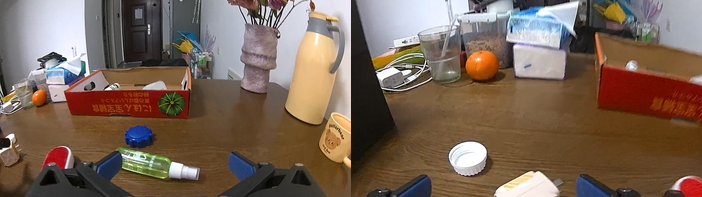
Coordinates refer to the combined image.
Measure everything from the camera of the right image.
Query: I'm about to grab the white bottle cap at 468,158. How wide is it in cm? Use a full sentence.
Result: The physical width of the white bottle cap at 468,158 comes out to 4.2 centimeters.
